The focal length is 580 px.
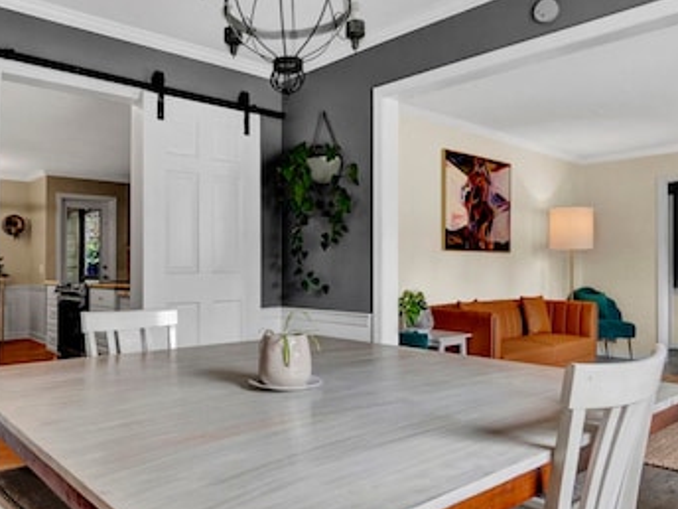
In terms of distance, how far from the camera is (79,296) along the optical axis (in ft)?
20.0

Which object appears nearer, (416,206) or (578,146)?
(416,206)

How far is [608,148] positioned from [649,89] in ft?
7.96

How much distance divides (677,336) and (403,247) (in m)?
4.22

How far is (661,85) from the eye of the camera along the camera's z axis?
4757 mm

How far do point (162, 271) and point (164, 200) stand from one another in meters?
0.43

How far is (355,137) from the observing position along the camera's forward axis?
3.61 m

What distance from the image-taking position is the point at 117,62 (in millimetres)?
3203

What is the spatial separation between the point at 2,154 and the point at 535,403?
264 inches

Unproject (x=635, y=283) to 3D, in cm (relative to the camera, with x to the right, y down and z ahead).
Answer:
(350, 35, 741)

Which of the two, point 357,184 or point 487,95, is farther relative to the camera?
point 487,95

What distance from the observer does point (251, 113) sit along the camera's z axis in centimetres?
387

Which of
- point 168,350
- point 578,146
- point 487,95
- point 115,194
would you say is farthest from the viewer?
point 115,194

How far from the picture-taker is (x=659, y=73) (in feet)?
14.7

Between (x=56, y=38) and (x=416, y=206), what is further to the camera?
(x=416, y=206)

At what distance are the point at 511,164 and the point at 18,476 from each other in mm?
5965

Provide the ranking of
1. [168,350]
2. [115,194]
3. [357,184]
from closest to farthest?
[168,350] → [357,184] → [115,194]

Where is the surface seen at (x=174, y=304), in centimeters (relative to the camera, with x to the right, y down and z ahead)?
(-103, 31, 347)

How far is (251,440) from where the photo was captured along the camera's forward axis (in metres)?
1.10

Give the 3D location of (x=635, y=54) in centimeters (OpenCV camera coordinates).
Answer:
(190, -130, 403)

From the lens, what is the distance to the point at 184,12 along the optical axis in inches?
120

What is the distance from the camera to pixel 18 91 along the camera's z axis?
163 inches

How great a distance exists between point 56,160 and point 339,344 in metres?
5.74
